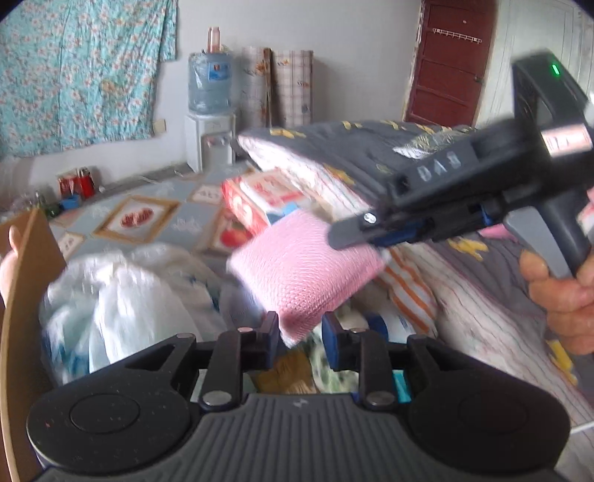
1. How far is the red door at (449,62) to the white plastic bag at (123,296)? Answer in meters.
2.93 m.
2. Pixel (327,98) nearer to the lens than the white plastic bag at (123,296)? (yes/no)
No.
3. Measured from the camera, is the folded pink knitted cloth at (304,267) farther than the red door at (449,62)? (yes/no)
No.
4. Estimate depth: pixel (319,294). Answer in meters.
0.17 m.
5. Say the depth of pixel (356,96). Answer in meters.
2.08 m.
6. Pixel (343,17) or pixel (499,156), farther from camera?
Pixel (343,17).
